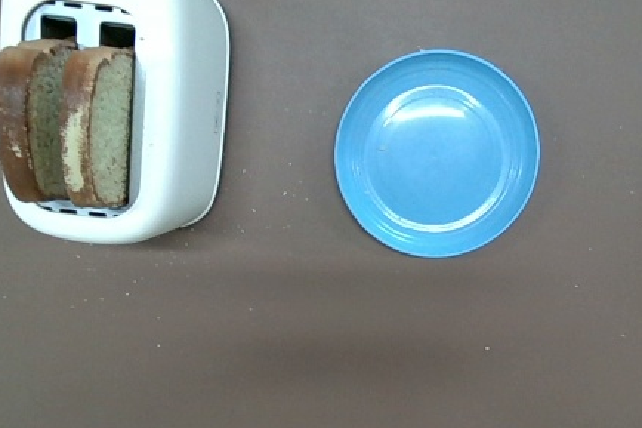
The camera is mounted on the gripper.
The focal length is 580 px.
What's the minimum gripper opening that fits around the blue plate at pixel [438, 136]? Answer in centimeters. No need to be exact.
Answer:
About 20 cm, judging by the image.
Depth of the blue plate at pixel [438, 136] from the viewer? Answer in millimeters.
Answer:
The camera is 569 mm from the blue plate at pixel [438, 136].
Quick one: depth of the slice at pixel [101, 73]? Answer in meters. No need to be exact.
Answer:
0.36 m from the camera.
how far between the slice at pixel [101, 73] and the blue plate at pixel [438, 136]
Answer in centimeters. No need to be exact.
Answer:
approx 32 cm
